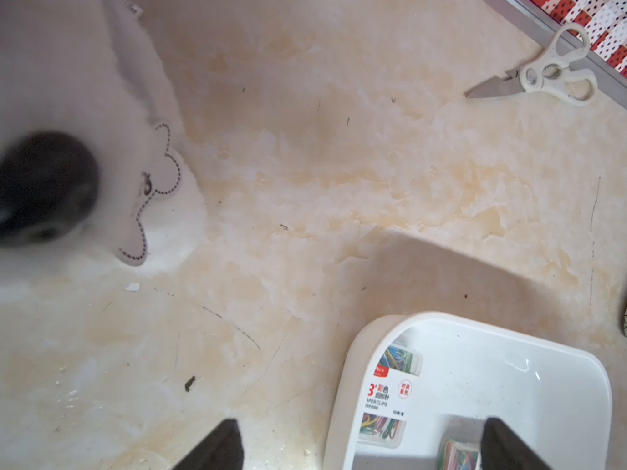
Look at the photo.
by how far is the white plush dog at pixel (46, 97) above or below the gripper axis in the wrist cam image
Answer in a sentence. In the wrist camera image, the vertical offset of the white plush dog at pixel (46, 97) from the gripper's pointing line is 8.8 centimeters up.
Up or down, going by the wrist camera, to point the end effector at the black nose at pixel (34, 193)? Answer in a sentence. To be aimed dead at the black nose at pixel (34, 193), I should move in my camera view up.
Is the white storage box at pixel (492, 371) located at the right of the gripper, in this picture? Reply YES or NO. YES.
how far left or right do the fingers have to go to be in line with the white plush dog at pixel (46, 97)
Answer in a sentence. Seen from the wrist camera, the white plush dog at pixel (46, 97) is offset from the fingertips by 5.0 centimeters to the left.
